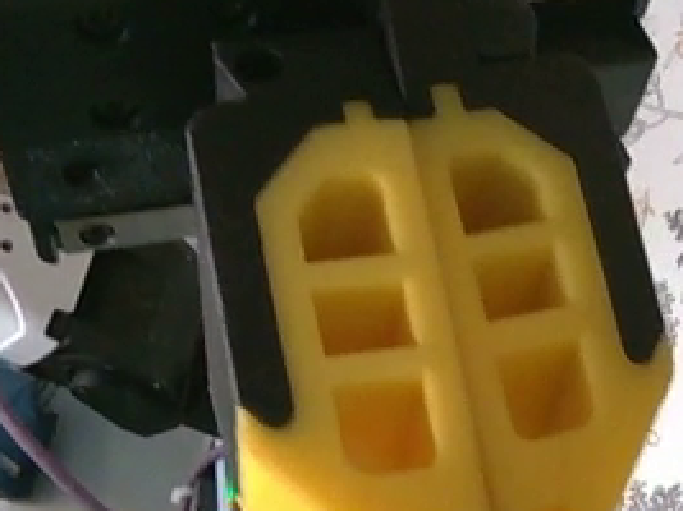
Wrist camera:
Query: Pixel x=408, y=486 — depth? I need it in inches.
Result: Roughly 4.2 in.
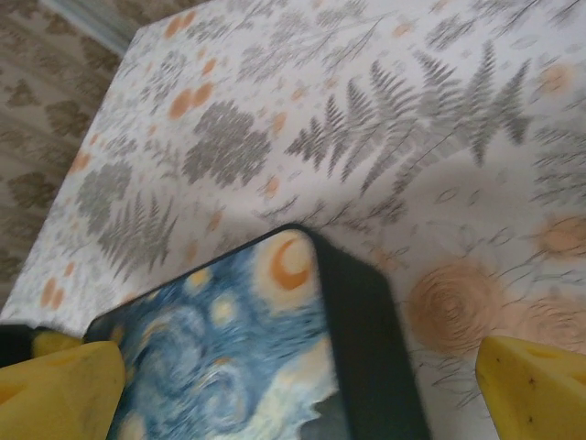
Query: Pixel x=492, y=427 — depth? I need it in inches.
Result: Roughly 5.7 in.
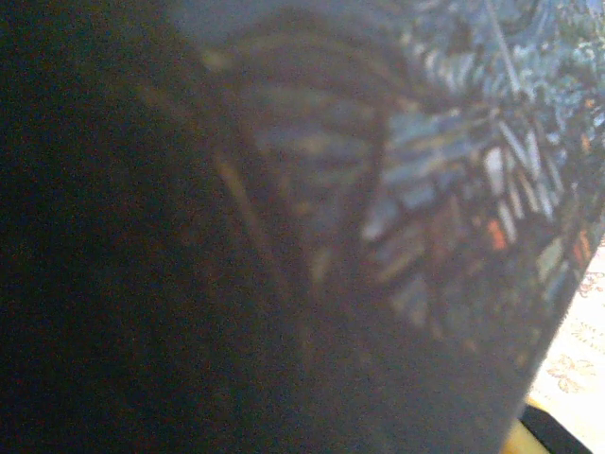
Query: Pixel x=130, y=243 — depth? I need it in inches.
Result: Roughly 1.3 in.
